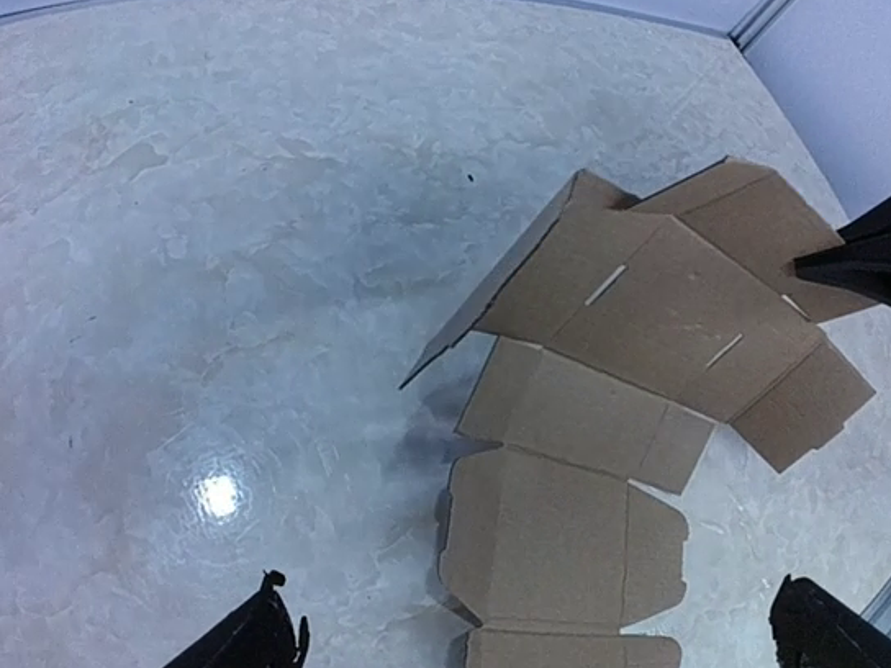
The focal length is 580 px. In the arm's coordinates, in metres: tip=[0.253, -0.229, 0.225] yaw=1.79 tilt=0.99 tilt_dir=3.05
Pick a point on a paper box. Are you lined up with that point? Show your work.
Paper box: at (667, 290)
Spot straight below the gripper: (354, 607)
Offset right in the picture ≈ 0.125 m
Offset up in the picture ≈ 0.153 m
Picture right, in the arm's axes = (cos(yaw), sin(yaw)) = (cos(1.79), sin(1.79)) = (-0.217, 0.976)
Picture up, in the arm's axes = (-sin(yaw), cos(yaw)) = (-0.976, -0.217)
Move = offset right × picture right + offset up × picture up = 0.125 × (-0.217, 0.976) + 0.153 × (-0.976, -0.217) = (-0.176, 0.089) m
Goal = tip + move = (0.253, -0.229) + (-0.176, 0.089) = (0.077, -0.140) m
Length of the move = √((-0.176)² + 0.089²) = 0.197 m
Lined up (within 0.02 m)? 0.197 ≥ 0.02, so no
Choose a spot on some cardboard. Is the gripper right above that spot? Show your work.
Cardboard: at (562, 555)
Spot straight below the gripper: (354, 607)
Offset right in the picture ≈ 0.117 m
Offset up in the picture ≈ 0.033 m
Picture right, in the arm's axes = (cos(yaw), sin(yaw)) = (cos(1.79), sin(1.79)) = (-0.217, 0.976)
Picture up, in the arm's axes = (-sin(yaw), cos(yaw)) = (-0.976, -0.217)
Move = offset right × picture right + offset up × picture up = 0.117 × (-0.217, 0.976) + 0.033 × (-0.976, -0.217) = (-0.058, 0.107) m
Goal = tip + move = (0.253, -0.229) + (-0.058, 0.107) = (0.195, -0.122) m
Length of the move = √((-0.058)² + 0.107²) = 0.122 m
Lined up (within 0.02 m)? 0.122 ≥ 0.02, so no
